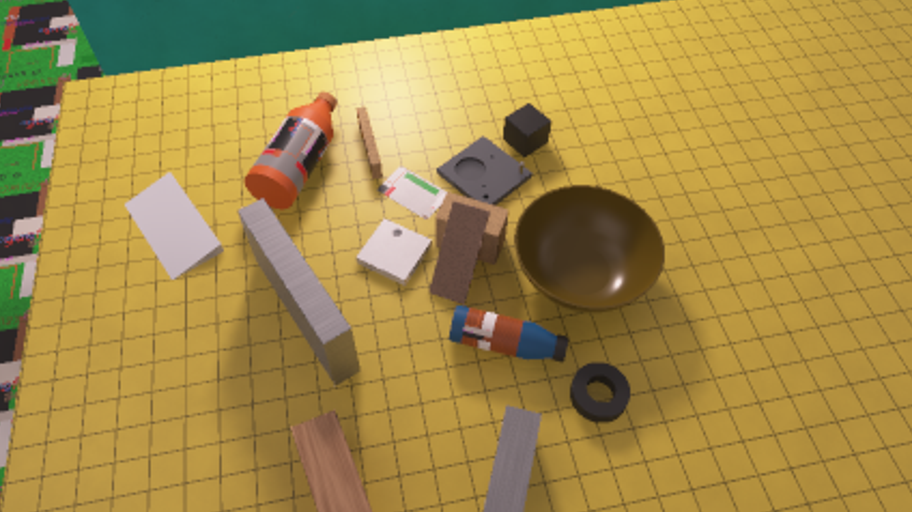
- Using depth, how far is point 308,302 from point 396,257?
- 6.8 inches
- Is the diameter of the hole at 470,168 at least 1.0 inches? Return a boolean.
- true
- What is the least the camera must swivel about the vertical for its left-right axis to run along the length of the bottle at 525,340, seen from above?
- 14°
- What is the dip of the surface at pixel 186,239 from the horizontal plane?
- 13°
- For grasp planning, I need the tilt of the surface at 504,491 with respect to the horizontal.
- 0°
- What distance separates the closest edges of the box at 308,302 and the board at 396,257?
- 2.8 inches
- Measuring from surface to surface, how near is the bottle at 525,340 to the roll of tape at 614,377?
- 0.7 inches
